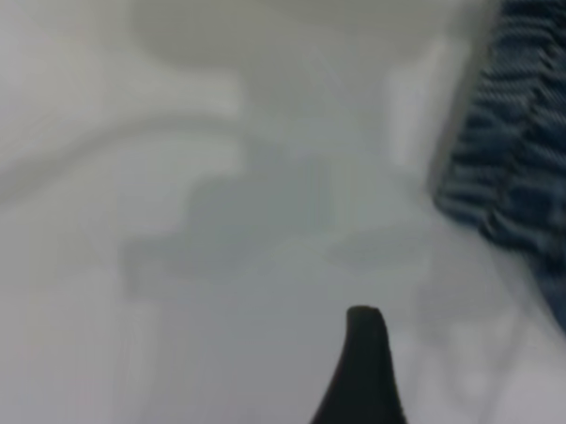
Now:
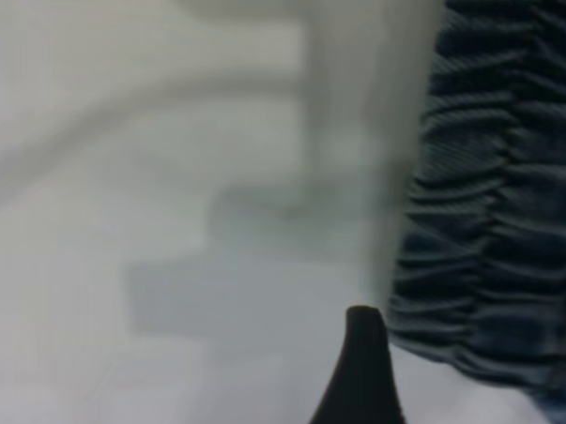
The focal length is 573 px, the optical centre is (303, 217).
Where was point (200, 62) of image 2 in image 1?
[301, 50]
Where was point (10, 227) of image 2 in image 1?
[127, 153]
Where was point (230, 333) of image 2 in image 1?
[282, 270]
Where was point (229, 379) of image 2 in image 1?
[274, 309]
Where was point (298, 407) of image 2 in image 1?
[325, 343]
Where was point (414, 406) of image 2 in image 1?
[418, 357]
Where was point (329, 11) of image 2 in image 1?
[403, 30]
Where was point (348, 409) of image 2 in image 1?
on the gripper
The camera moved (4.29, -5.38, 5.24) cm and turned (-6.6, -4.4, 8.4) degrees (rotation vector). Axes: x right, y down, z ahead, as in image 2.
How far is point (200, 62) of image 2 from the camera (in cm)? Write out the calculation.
Match in image 1: (301, 50)
Lens distortion: small
With the camera's turn undone = (301, 50) rotated by (6.6, 4.4, -8.4) degrees = (315, -26)
Disparity in x = 315 − 200 = 115 px
Pixels from centre = 315 − 303 = 12 px
Depth = (focal length × move right − pixels from centre × move ahead) / disparity = (573 × 4.29 − 12 × 5.24) / 115 = (2458.17 − 62.88) / 115 = 2395.29 / 115 = 20.8 cm
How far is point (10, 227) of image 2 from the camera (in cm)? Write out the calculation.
Match in image 1: (127, 153)
Lens distortion: small
With the camera's turn undone = (127, 153) rotated by (6.6, 4.4, -8.4) degrees = (159, 111)
Disparity in x = 159 − 10 = 149 px
Pixels from centre = 159 − 303 = -144 px
Depth = (focal length × move right − pixels from centre × move ahead) / disparity = (573 × 4.29 − (-144) × 5.24) / 149 = (2458.17 − (-754.56)) / 149 = 3212.73 / 149 = 21.6 cm
